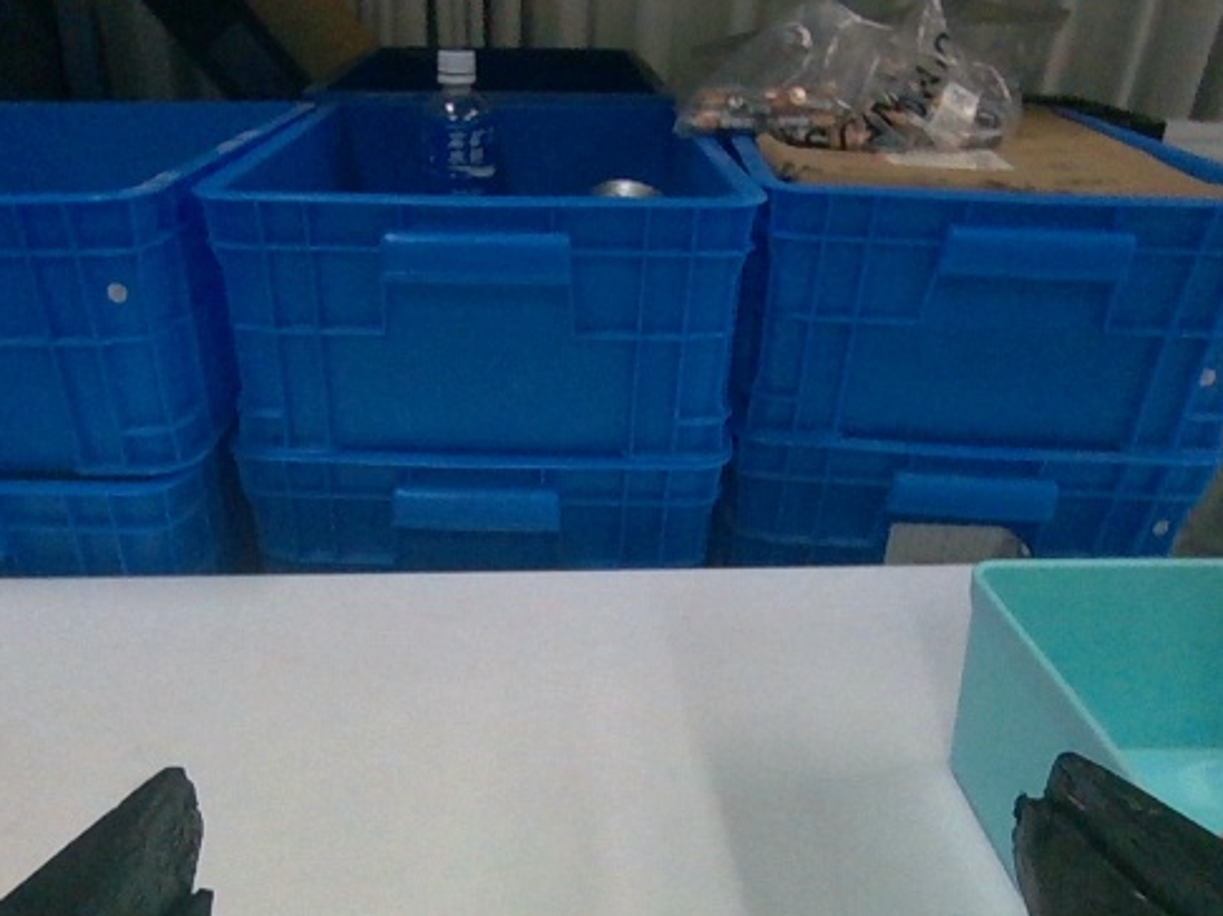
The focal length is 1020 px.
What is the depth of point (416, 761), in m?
0.471
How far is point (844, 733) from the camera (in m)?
0.487
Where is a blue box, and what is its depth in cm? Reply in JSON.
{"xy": [547, 315], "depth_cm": 58.6}
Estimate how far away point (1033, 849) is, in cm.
10.3
